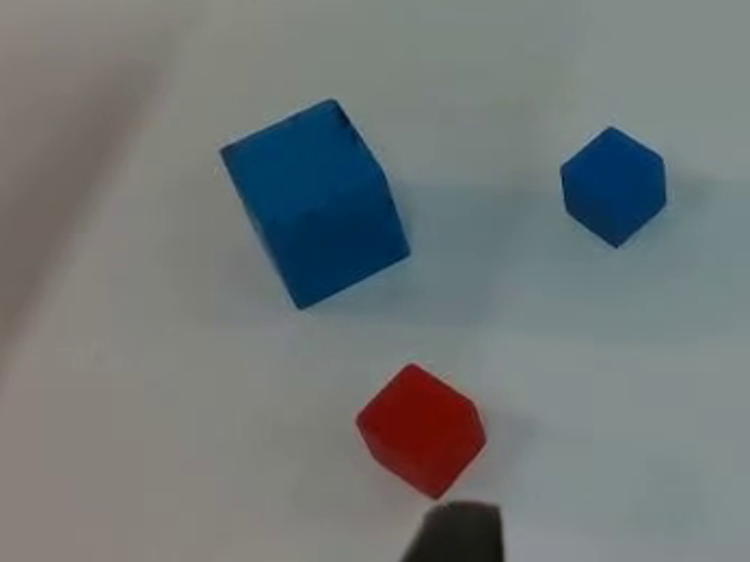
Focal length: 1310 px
If I tell a helper to swap the small blue block at (307, 176) with the small red block at (422, 426), in which direction would they carry the small red block at (422, 426) across the image, left or right? Format: JSON
Answer:
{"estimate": "left"}
Would pulling the small red block at (422, 426) toward the small blue block at (307, 176) mean dragging it to the right in the image? Format: JSON
Answer:
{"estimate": "no"}
